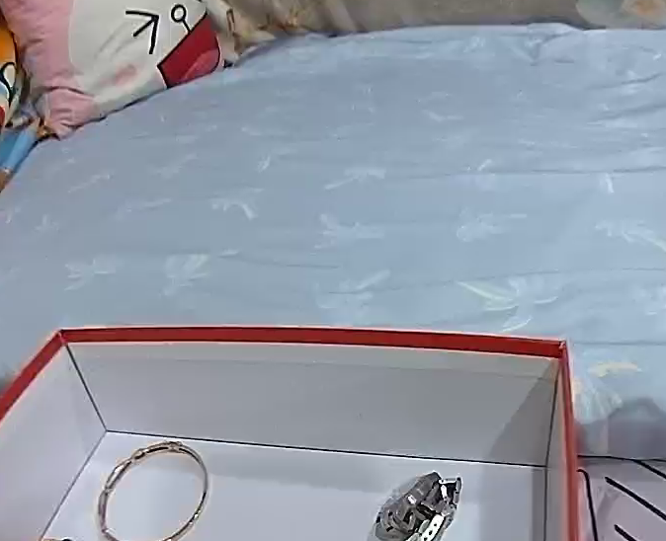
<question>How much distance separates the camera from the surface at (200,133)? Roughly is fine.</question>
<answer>I'd say 24 in.</answer>
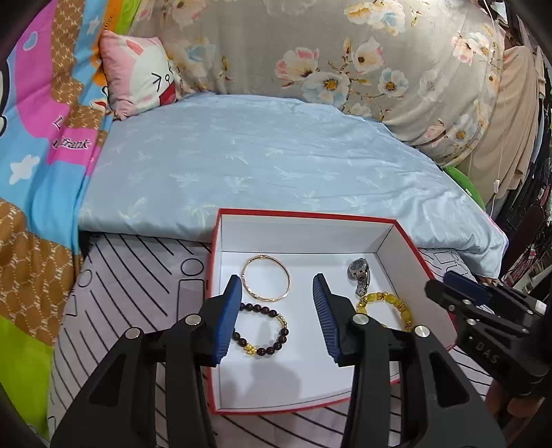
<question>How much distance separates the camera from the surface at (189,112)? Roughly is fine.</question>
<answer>I'd say 22 in.</answer>
